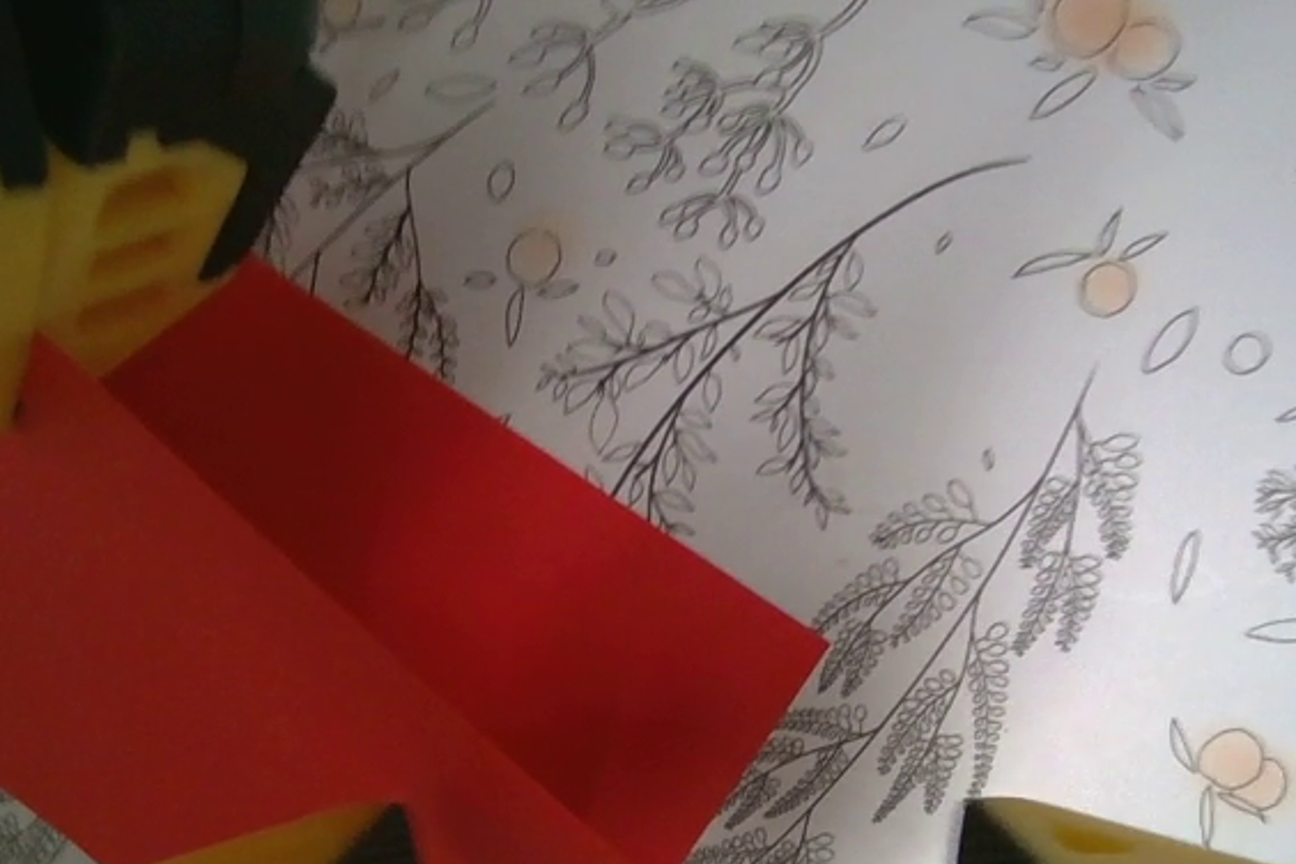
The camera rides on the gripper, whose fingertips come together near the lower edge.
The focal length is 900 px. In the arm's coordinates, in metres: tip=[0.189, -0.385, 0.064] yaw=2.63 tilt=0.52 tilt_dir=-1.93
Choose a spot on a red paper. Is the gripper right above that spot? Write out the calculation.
Red paper: at (616, 662)
Going straight down, the gripper lands at: (707, 752)
Error right in the image ~ -0.014 m
Error up in the image ~ 0.014 m
Image right, in the arm's axes = (cos(yaw), sin(yaw)) = (cos(2.63), sin(2.63)) = (-0.872, 0.490)
Image up, in the arm's axes = (-sin(yaw), cos(yaw)) = (-0.490, -0.872)
Move = error right * image right + error up * image up = -0.014 * (-0.872, 0.490) + 0.014 * (-0.490, -0.872) = (0.005, -0.019) m
Target = tip + move = (0.189, -0.385) + (0.005, -0.019) = (0.194, -0.404) m
Length of the move = sqrt(0.005**2 + (-0.019)**2) = 0.01965 m
Lined up (within 0.02 m)? 0.01965 < 0.02, so yes
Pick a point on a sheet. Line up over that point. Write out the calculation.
Sheet: at (959, 292)
Going straight down, the gripper lands at: (707, 752)
Error right in the image ~ 0.040 m
Error up in the image ~ 0.071 m
Image right, in the arm's axes = (cos(yaw), sin(yaw)) = (cos(2.63), sin(2.63)) = (-0.872, 0.490)
Image up, in the arm's axes = (-sin(yaw), cos(yaw)) = (-0.490, -0.872)
Move = error right * image right + error up * image up = 0.040 * (-0.872, 0.490) + 0.071 * (-0.490, -0.872) = (-0.070, -0.042) m
Target = tip + move = (0.189, -0.385) + (-0.070, -0.042) = (0.119, -0.427) m
Length of the move = sqrt((-0.070)**2 + (-0.042)**2) = 0.082 m
Lined up already (within 0.02 m)? 0.082 >= 0.02, so no
